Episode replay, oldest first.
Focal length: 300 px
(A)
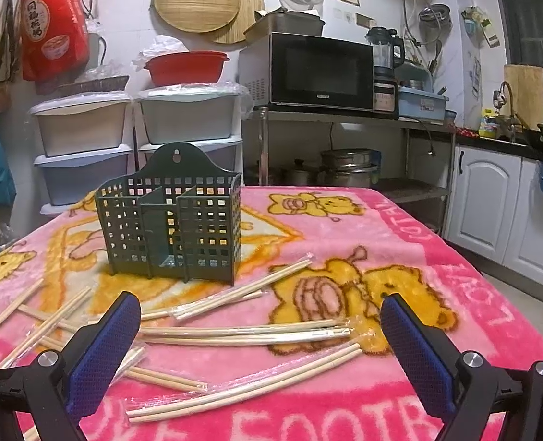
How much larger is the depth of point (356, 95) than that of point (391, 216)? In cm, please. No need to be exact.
40cm
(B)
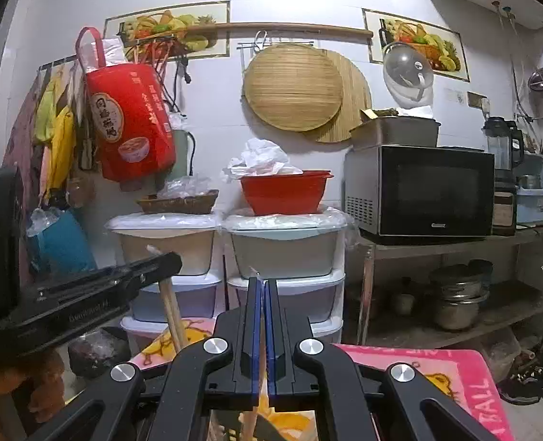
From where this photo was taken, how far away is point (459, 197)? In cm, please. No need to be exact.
74cm
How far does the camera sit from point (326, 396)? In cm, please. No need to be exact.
6cm
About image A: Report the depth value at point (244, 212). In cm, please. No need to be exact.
59cm
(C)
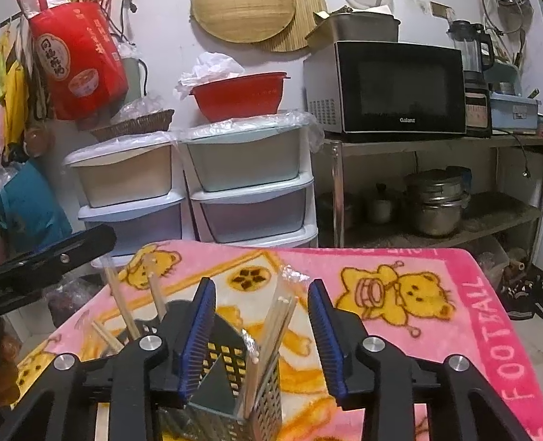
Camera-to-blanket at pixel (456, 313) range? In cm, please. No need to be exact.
39cm
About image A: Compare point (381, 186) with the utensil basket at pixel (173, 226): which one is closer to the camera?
the utensil basket at pixel (173, 226)
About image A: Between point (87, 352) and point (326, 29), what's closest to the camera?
point (87, 352)
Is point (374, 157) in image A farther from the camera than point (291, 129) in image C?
yes
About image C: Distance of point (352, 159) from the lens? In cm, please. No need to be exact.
116cm
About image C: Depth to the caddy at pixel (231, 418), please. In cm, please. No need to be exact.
19cm
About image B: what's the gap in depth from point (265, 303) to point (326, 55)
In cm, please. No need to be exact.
93cm
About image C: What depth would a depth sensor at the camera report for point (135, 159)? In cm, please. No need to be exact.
72cm
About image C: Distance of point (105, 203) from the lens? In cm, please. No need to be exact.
76cm
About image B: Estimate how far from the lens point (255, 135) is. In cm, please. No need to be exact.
109cm
